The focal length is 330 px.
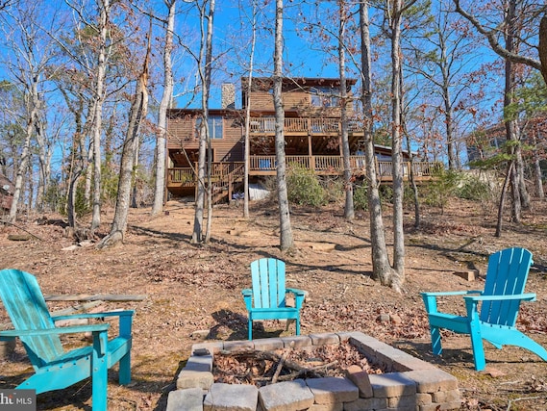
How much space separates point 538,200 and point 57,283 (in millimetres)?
19976

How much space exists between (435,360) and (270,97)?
783 inches

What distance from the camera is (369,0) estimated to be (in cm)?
700

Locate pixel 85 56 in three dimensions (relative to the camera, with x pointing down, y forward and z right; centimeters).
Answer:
(-513, 1134, -649)

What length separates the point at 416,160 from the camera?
53.9ft

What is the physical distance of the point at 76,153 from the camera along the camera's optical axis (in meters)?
15.0

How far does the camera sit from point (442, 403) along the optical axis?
211 centimetres

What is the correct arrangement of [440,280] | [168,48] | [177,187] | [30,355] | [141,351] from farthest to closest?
[177,187] > [168,48] > [440,280] > [141,351] > [30,355]

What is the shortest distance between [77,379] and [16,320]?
0.63 meters

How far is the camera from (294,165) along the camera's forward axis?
1546 cm

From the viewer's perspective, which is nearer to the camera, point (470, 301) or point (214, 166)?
point (470, 301)

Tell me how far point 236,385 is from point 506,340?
7.71 ft

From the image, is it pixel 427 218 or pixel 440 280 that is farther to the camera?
pixel 427 218

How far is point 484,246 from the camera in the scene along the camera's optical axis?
884 cm

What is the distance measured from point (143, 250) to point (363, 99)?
6100mm

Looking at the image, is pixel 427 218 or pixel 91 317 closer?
pixel 91 317

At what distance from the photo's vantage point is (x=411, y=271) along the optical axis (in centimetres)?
706

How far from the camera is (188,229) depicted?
10.8m

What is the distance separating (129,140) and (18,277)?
252 inches

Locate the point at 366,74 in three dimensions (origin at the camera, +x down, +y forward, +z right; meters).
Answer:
(-2.73, 6.81, 1.95)

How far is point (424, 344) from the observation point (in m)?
3.65

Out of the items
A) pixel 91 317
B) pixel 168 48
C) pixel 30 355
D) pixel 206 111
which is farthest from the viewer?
pixel 168 48

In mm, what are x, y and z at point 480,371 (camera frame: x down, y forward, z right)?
(1397, 2747, 1747)
